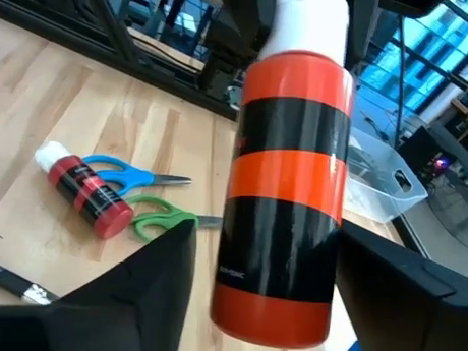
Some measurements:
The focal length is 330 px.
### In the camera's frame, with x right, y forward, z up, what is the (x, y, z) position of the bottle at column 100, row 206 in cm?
(-11.2, 27.1, -2.2)

